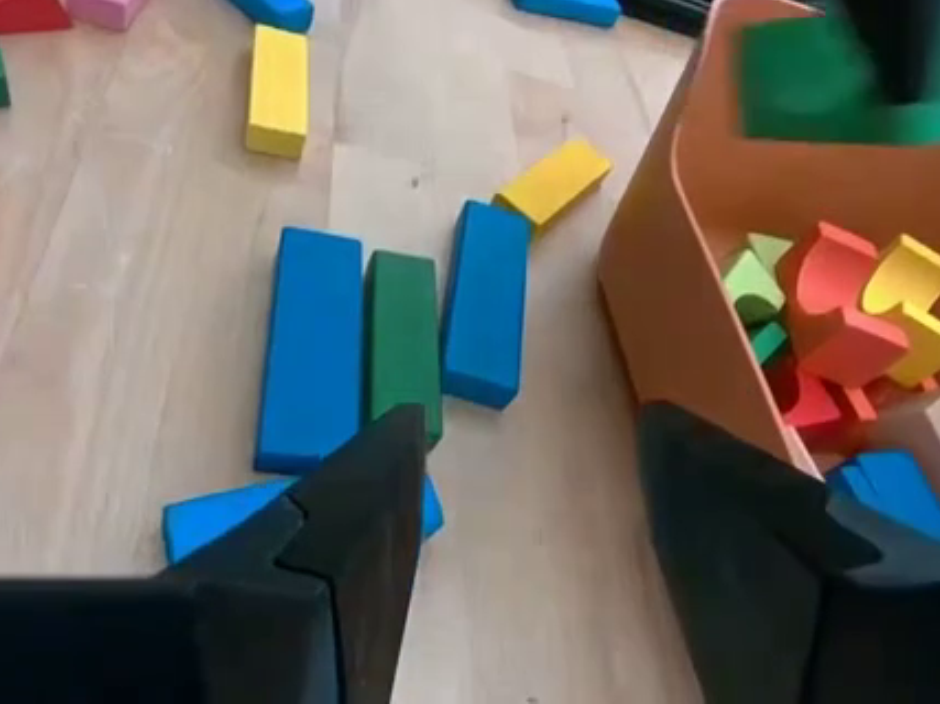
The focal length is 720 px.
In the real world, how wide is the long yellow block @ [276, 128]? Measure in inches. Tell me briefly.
For the long yellow block @ [276, 128], the width is 0.9 inches.
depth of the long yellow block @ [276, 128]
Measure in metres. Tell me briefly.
From where the picture was taken, the long yellow block @ [276, 128] is about 0.289 metres away.
